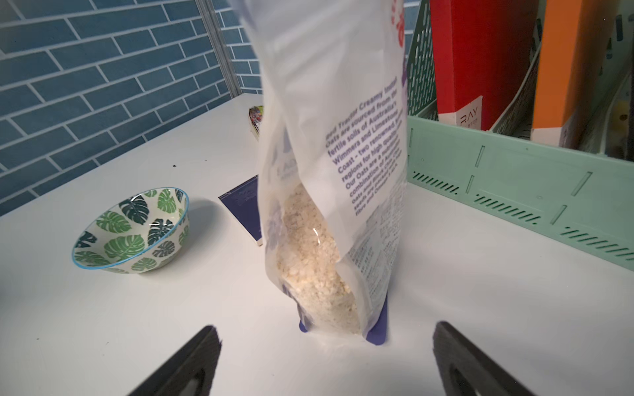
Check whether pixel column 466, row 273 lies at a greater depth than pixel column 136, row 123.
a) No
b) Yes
a
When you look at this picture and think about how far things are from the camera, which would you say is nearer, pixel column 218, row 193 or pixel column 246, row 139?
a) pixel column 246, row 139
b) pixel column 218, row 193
b
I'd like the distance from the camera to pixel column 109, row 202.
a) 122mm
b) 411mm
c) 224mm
b
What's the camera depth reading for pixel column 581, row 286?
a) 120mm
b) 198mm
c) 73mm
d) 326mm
b
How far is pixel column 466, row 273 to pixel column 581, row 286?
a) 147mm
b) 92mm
b
